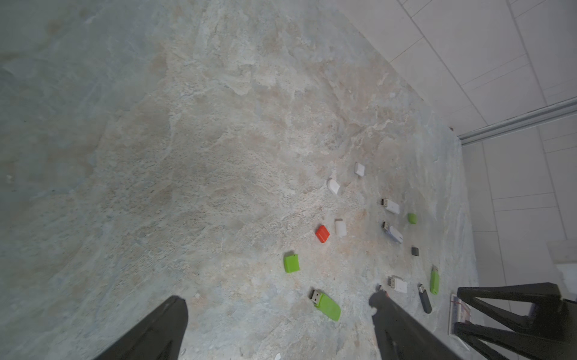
end effector lateral offset to the green drive at x=326, y=304: 5.8 cm right
forward distance from the fingertips along the gripper's pointing direction to the green drive at x=326, y=304: 10.2 cm
